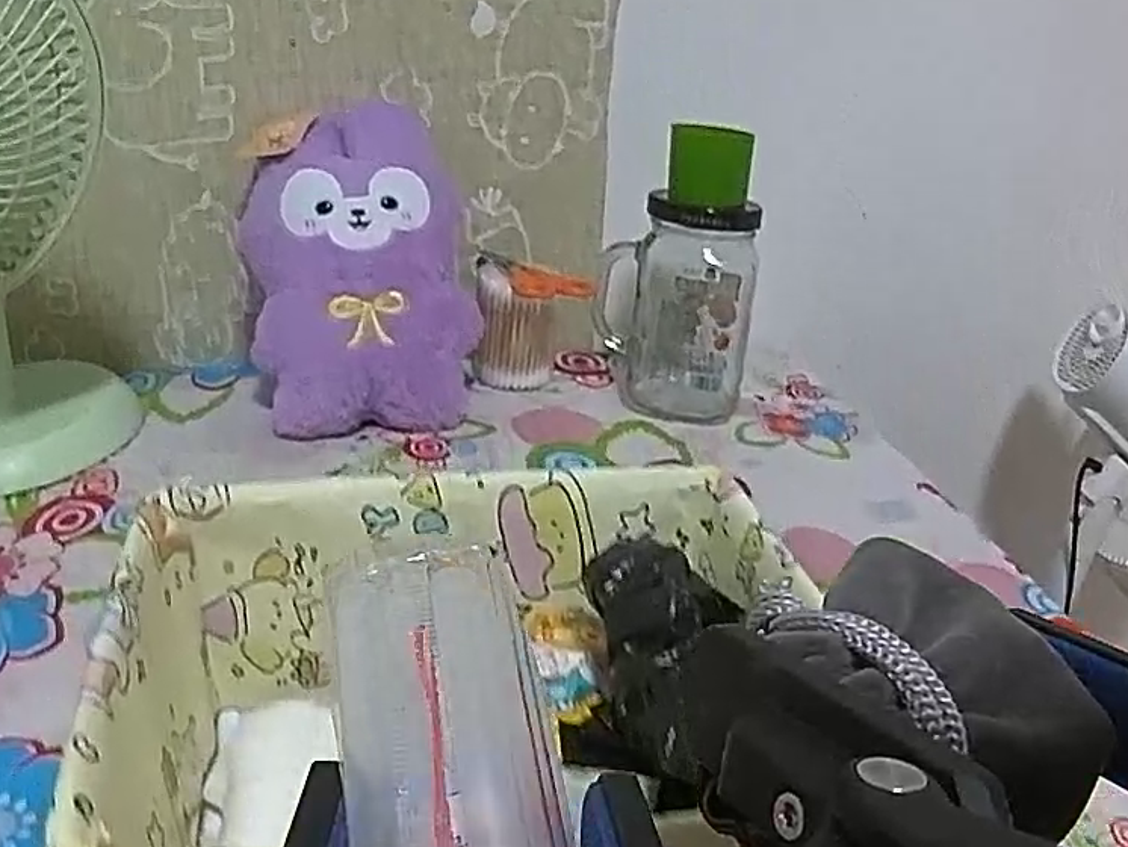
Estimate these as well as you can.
Operator: Does the purple plush toy span less than 7.9 centimeters in width? Yes or no?
Robot: No
Operator: On screen, relative to the purple plush toy, is the yellow cartoon-print fabric bin at (215, 616) up or down?
Robot: Down
Operator: which way must the purple plush toy travel sideways to end up centred in the photo?
Robot: Right
Operator: To end up at the purple plush toy, does the yellow cartoon-print fabric bin at (215, 616) have to move farther from the camera or closer to it?
Robot: Farther
